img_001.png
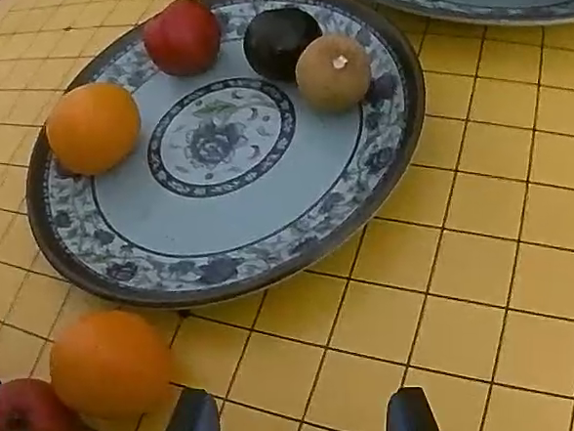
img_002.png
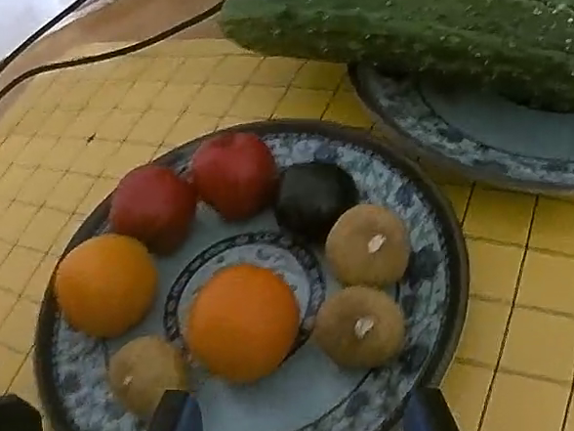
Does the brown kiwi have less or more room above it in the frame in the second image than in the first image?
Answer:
more
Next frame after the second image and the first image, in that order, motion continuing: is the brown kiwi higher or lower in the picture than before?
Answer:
higher
